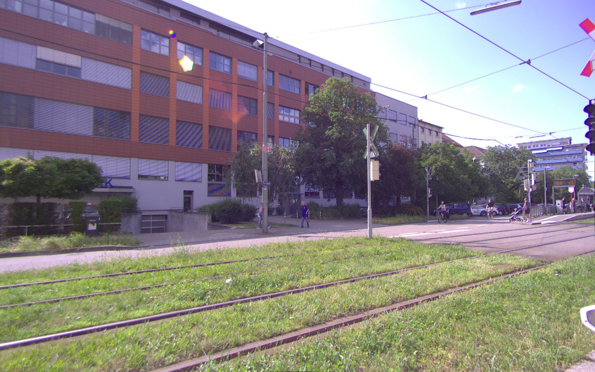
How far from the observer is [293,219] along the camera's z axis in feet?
84.7

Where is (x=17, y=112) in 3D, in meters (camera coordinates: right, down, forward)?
(-22.80, -5.84, 24.68)

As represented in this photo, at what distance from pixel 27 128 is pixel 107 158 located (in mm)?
5934

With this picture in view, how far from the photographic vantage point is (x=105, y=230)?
14.8 metres

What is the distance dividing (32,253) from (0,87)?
2230 cm

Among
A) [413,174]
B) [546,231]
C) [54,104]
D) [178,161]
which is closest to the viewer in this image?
[546,231]

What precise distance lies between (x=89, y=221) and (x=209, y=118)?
74.8 ft

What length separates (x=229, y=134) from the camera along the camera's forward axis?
36.5m

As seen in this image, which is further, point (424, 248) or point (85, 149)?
point (85, 149)

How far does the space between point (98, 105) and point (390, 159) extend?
96.0 ft

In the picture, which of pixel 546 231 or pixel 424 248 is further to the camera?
pixel 546 231

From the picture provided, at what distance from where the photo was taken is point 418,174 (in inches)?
1324

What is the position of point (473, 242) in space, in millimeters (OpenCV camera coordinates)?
(5861, 1757, 10317)

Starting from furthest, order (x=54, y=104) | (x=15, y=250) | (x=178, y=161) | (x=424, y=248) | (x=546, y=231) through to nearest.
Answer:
(x=178, y=161), (x=54, y=104), (x=546, y=231), (x=15, y=250), (x=424, y=248)

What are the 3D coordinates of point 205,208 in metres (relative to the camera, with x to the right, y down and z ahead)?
(-7.83, 1.63, 25.45)

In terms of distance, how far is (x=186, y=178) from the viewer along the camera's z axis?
33247 mm

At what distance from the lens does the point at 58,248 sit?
1074 centimetres

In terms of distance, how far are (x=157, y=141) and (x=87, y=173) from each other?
17219 mm

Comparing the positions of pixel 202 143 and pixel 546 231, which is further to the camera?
pixel 202 143

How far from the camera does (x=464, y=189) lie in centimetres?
4553

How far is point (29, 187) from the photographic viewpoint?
13.2 metres

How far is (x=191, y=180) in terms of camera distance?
33.4 meters

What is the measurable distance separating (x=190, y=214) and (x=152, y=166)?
8728 millimetres
